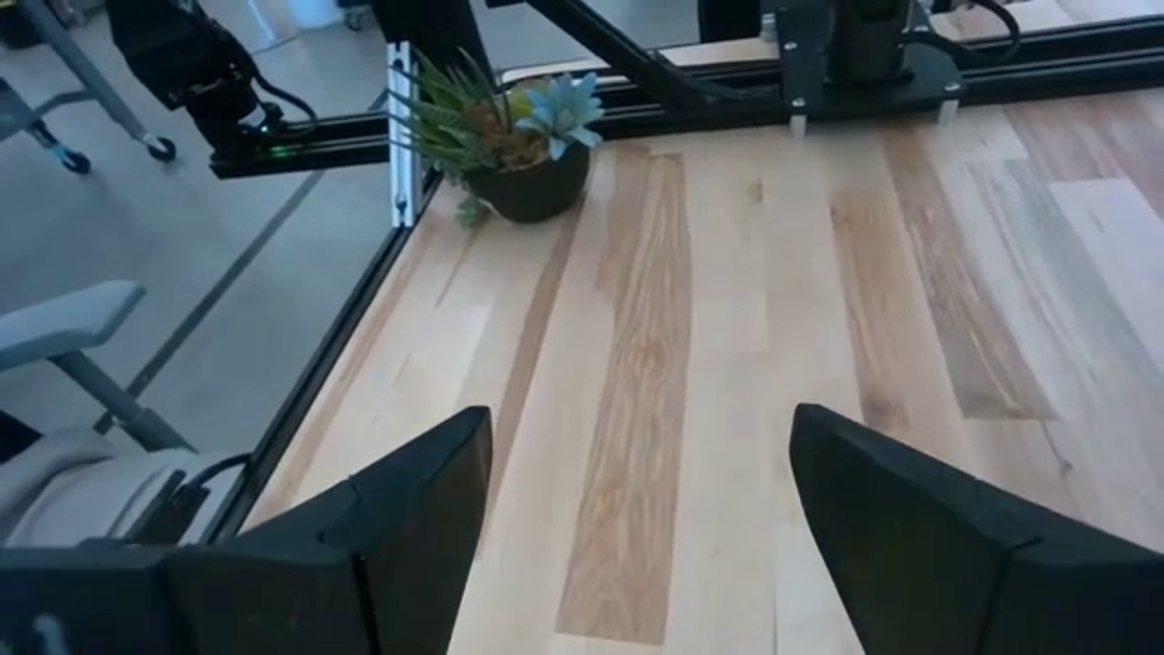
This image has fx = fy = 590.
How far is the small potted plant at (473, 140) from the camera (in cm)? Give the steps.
Real size ≈ 12.3 cm
Edges: (410, 136), (588, 150)
Apparent size = √((588 - 410)² + (150 - 136)²) = 179 px
Depth = focal length · real size / apparent size = 590 · 12.3 / 179 = 40.5 cm
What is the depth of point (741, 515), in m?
0.267
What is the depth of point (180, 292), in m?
2.031
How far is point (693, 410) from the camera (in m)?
0.312
